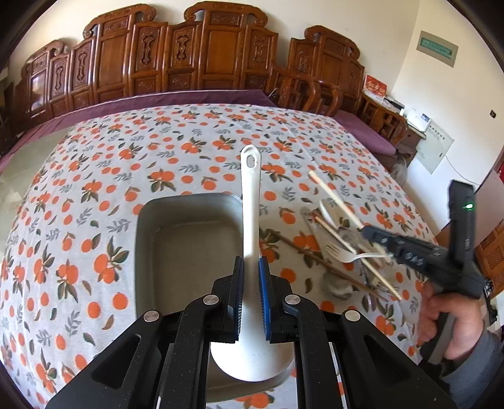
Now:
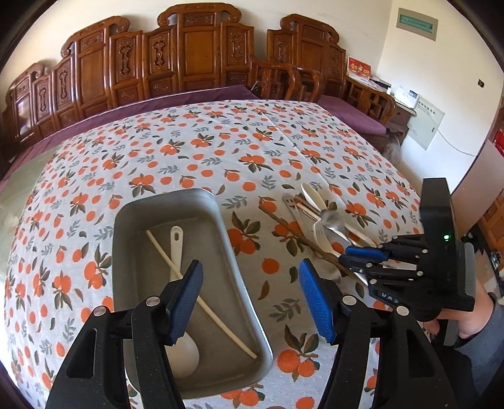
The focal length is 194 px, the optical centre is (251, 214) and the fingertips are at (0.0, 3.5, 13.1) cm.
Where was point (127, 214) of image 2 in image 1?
[150, 210]
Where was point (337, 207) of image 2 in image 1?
[350, 225]
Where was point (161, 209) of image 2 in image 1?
[186, 210]
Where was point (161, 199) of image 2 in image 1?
[188, 199]
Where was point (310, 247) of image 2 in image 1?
[325, 261]
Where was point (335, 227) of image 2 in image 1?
[349, 244]
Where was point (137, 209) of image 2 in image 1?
[162, 206]
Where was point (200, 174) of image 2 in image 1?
[222, 177]
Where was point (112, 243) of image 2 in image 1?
[135, 239]
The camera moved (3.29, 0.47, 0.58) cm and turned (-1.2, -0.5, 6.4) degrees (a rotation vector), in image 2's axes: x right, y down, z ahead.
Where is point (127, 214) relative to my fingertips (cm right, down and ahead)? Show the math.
Match in image 1: (150, 210)
Lens distortion: too large to triangulate
Estimated depth ≈ 19.4 cm
Right of the camera ≈ -14.5 cm
Down from the camera ≈ 0.0 cm
Offset = (right, down, depth) - fingertips = (-14.5, 0.0, 19.4) - (0.0, 3.5, 13.1) = (-14.5, -3.5, 6.3) cm
Between the fingers? no
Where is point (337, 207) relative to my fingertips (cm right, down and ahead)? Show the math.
Match in image 1: (350, 225)
Lens distortion: too large to triangulate
Estimated depth ≈ 29.9 cm
Right of the camera ≈ 14.3 cm
Down from the camera ≈ -1.1 cm
Offset = (right, down, depth) - fingertips = (14.3, -1.1, 29.9) - (0.0, 3.5, 13.1) = (14.3, -4.6, 16.8) cm
Between the fingers? no
